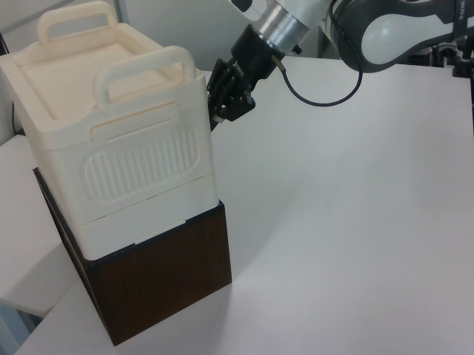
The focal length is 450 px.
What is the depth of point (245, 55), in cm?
69.0
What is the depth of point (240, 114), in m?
0.72
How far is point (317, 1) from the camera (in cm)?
64.3
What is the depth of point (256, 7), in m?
0.67
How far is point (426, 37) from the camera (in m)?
0.62
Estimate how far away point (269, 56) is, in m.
0.70
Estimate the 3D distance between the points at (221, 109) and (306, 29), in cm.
17.8
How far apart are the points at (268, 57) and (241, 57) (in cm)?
4.1
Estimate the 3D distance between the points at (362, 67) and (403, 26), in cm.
7.3
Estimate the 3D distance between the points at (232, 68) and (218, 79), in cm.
3.0
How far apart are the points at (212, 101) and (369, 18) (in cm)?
29.4
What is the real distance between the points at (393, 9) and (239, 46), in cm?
22.8
